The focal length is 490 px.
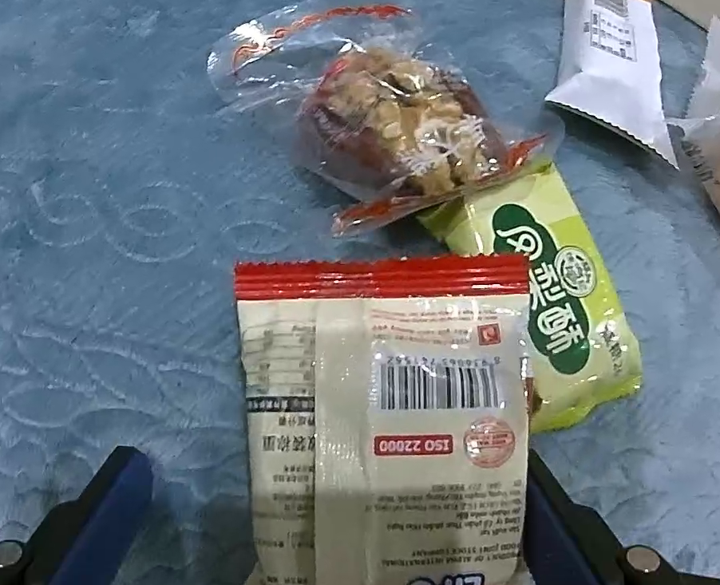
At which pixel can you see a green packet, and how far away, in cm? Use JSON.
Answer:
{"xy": [554, 310], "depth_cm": 11.4}

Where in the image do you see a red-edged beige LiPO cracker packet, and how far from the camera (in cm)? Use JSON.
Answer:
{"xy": [386, 438], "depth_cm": 8.8}

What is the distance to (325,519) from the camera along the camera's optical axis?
0.278 ft

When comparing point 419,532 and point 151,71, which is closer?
point 419,532

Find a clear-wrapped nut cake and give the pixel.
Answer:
[394, 119]

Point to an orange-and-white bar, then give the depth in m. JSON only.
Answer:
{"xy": [610, 55], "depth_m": 0.143}

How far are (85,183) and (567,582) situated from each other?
152 mm

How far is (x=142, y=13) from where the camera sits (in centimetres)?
14.3

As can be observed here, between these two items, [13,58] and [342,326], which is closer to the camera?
[342,326]

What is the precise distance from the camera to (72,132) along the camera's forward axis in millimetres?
126

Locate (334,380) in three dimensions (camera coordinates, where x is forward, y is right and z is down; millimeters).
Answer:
(92, -5, 17)

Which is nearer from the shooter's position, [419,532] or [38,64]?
[419,532]

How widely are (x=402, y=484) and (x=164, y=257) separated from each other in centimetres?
8.1

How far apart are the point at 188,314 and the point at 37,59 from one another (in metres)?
0.116

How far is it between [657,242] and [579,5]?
0.325ft

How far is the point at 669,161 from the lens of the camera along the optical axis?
137mm

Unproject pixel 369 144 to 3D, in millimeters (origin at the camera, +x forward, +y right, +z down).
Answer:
(109, 3, -34)

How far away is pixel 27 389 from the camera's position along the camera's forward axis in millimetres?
104

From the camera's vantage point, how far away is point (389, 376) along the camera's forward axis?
91mm

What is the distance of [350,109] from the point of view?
11.3cm

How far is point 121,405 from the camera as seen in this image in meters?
0.107
